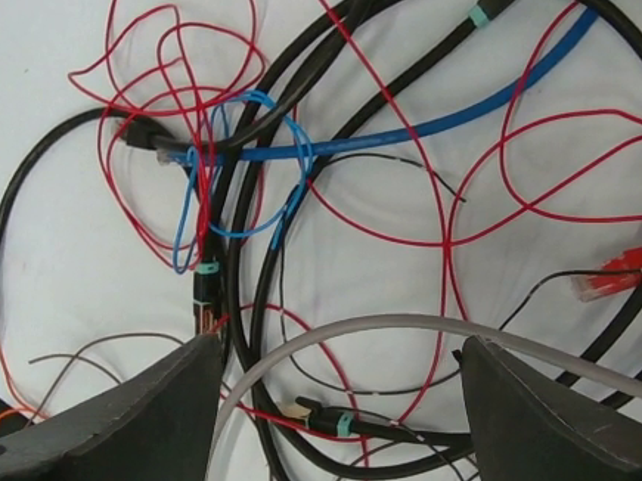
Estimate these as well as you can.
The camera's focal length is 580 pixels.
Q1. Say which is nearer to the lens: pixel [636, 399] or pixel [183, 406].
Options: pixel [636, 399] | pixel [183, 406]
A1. pixel [183, 406]

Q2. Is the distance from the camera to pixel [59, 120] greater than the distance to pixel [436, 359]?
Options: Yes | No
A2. Yes

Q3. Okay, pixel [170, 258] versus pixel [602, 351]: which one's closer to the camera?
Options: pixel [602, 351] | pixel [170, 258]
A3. pixel [602, 351]

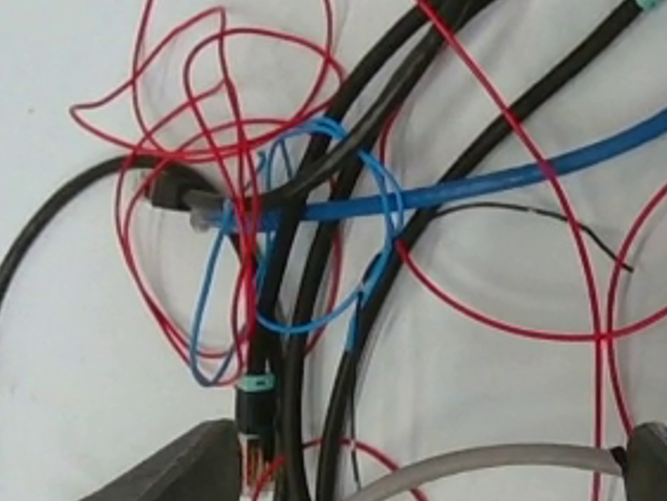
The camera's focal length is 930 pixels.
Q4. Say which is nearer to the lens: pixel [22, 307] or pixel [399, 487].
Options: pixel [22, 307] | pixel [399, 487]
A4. pixel [399, 487]

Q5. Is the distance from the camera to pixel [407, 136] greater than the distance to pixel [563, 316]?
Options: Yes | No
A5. Yes

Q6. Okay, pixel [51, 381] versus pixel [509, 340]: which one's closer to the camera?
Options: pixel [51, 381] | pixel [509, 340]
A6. pixel [509, 340]

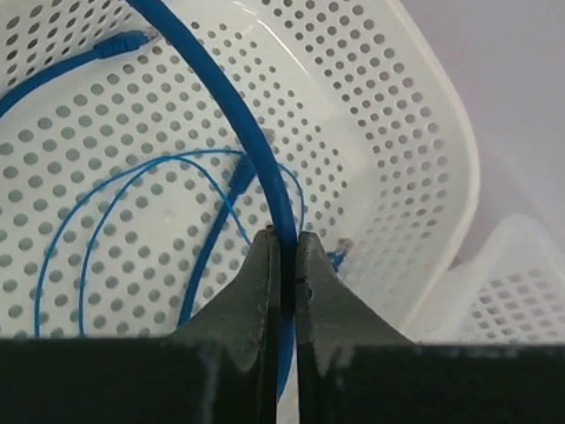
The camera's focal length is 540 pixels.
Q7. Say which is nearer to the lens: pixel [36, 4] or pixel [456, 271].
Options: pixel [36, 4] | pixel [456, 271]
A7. pixel [36, 4]

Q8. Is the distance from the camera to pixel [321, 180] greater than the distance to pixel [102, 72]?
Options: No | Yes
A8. Yes

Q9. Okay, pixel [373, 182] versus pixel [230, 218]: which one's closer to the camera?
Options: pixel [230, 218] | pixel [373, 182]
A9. pixel [230, 218]

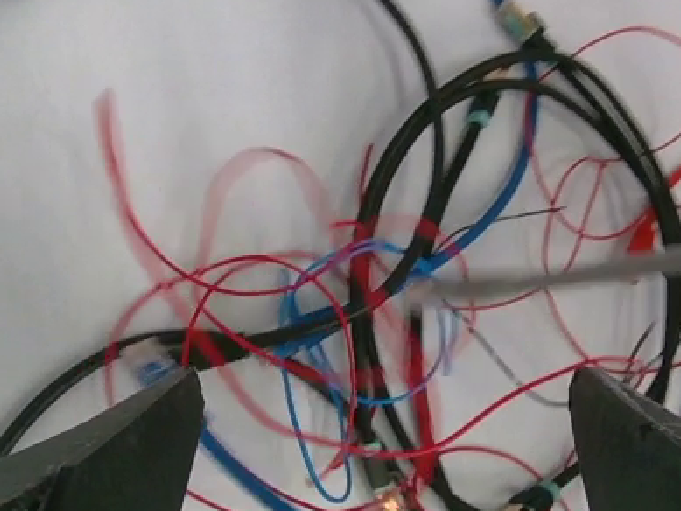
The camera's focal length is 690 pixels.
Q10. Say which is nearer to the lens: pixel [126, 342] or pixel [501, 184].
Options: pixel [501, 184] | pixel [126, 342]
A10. pixel [126, 342]

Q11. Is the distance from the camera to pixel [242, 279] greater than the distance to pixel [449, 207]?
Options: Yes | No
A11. No

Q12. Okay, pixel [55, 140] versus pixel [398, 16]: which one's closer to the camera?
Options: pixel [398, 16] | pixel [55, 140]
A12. pixel [55, 140]

